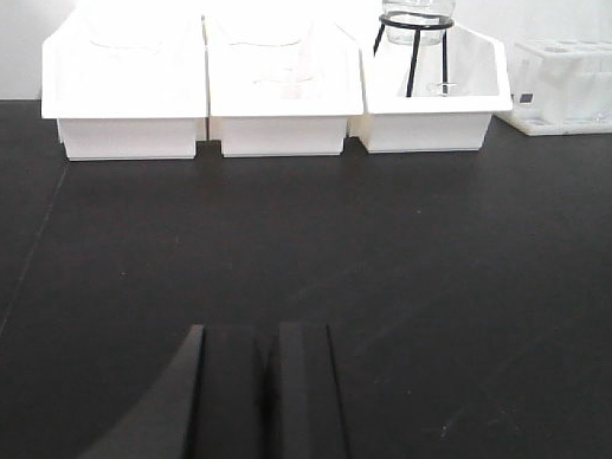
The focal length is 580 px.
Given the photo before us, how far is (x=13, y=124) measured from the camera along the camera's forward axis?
2.164 feet

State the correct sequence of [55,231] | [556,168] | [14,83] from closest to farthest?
[55,231], [556,168], [14,83]

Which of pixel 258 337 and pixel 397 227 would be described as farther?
pixel 397 227

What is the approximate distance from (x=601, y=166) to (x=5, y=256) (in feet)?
1.935

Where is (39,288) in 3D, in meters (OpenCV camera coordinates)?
(-0.185, 0.041, 0.397)

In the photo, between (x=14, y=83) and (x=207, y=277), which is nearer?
(x=207, y=277)

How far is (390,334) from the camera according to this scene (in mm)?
382

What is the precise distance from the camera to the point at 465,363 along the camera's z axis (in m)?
0.363

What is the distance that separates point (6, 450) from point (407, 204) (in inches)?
14.96

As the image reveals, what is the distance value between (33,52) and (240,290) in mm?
500

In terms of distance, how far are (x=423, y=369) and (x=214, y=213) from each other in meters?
0.233

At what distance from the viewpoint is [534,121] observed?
74.0cm

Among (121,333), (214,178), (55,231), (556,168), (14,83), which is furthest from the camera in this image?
(14,83)

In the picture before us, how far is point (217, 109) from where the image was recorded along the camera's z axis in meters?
0.568

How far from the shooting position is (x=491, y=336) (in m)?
0.388

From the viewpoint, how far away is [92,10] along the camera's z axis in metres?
0.703

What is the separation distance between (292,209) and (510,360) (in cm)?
22.5

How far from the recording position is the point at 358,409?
0.299 metres

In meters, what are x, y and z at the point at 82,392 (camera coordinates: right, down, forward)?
(-0.124, 0.090, 0.320)

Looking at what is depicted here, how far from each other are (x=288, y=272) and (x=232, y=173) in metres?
0.182

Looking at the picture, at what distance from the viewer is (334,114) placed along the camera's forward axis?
23.18 inches

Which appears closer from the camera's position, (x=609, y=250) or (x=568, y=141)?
(x=609, y=250)

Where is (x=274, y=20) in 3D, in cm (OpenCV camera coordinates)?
(-4.1, -26.9, 74.8)
